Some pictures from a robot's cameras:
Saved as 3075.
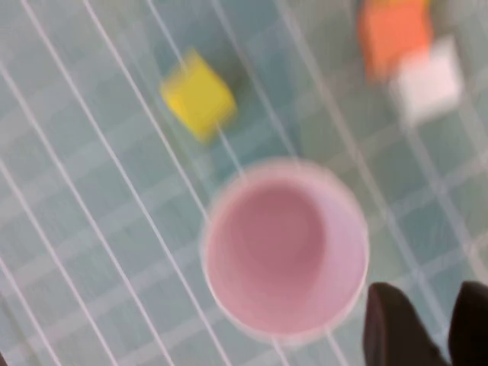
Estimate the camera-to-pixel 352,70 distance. 352 mm
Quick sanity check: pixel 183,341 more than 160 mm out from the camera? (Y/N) Y
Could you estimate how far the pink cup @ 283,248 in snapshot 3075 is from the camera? 340 mm
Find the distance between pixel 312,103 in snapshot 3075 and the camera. 357 mm
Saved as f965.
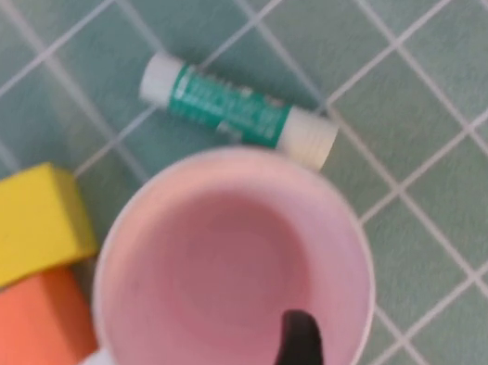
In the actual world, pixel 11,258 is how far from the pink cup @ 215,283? 82 mm
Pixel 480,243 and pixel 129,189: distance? 163 mm
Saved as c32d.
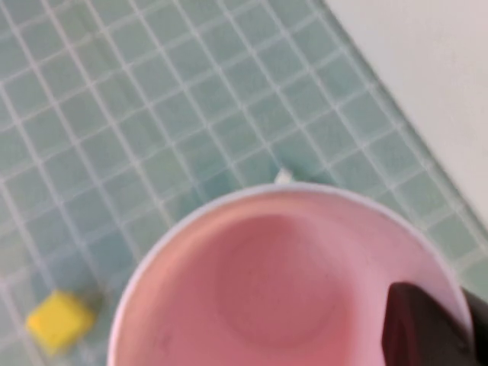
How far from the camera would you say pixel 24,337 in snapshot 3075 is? 388 mm
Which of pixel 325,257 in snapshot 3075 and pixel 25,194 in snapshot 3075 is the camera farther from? pixel 25,194 in snapshot 3075
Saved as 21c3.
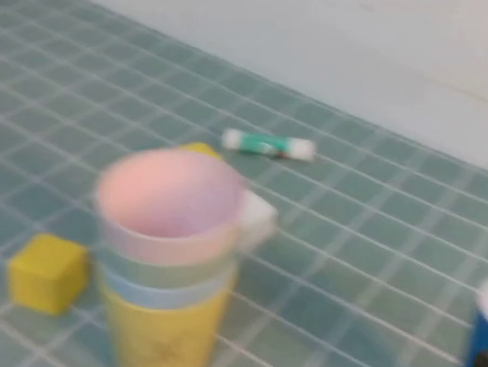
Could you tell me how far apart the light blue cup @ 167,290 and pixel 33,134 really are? 316 mm
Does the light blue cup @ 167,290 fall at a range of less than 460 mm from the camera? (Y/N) Y
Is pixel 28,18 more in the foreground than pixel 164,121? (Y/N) N
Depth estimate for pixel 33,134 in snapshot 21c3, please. 602 mm
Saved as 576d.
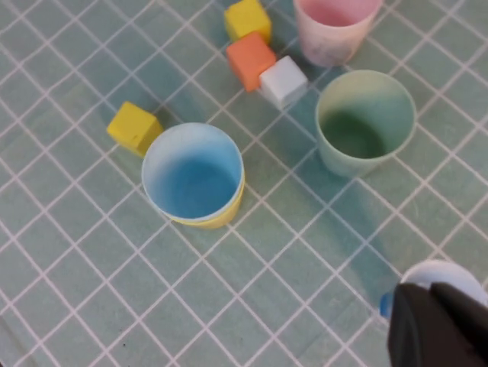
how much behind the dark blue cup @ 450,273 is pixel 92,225 151 mm
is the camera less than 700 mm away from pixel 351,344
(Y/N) Y
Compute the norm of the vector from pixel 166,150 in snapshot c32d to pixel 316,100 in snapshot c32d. 161 mm
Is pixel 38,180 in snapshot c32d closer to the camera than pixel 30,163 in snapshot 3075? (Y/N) N
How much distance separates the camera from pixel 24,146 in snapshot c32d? 462 mm
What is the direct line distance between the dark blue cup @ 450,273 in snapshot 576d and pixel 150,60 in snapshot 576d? 368 mm
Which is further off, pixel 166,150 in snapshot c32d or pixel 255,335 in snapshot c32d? pixel 166,150 in snapshot c32d
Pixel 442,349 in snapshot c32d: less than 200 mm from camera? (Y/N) Y
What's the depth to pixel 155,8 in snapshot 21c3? 775 mm
